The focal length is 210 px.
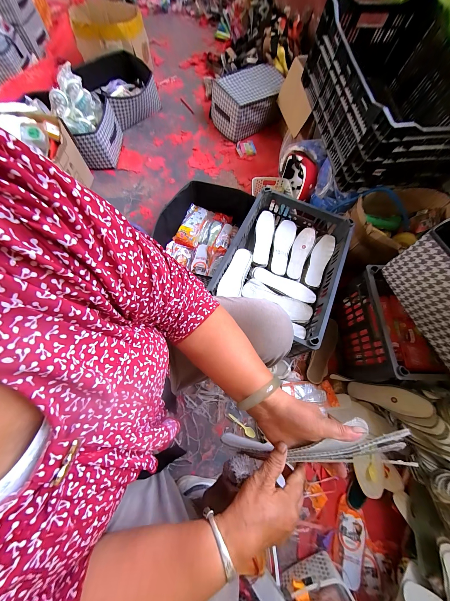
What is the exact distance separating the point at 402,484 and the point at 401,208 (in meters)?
0.969

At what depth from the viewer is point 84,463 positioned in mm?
185

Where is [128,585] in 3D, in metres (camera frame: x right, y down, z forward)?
(-0.097, 0.287, 0.211)

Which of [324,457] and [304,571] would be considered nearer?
[324,457]

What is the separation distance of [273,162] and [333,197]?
51.0cm

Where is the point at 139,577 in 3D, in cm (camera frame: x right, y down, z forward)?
(-8.7, 28.4, 21.4)

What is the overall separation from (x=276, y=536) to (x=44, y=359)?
30.1 cm

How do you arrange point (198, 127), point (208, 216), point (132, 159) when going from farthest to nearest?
point (198, 127)
point (132, 159)
point (208, 216)

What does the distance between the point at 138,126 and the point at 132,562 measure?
1855 millimetres

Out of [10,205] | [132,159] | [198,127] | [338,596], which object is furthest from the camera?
[198,127]

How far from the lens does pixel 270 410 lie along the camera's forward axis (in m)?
0.287

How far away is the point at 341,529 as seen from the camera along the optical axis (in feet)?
2.095

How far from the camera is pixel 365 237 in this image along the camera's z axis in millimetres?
746

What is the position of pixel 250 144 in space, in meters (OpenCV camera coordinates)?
(0.149, -0.921, 1.233)

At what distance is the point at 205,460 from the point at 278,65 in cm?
194.4

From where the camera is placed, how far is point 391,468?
661 millimetres

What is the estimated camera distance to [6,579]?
141 millimetres

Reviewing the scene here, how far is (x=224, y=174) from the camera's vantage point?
1169 mm

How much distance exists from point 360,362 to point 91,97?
1764 mm

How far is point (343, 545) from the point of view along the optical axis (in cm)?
62.1

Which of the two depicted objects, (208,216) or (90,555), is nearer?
(90,555)

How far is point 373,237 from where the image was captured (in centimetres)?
71.6
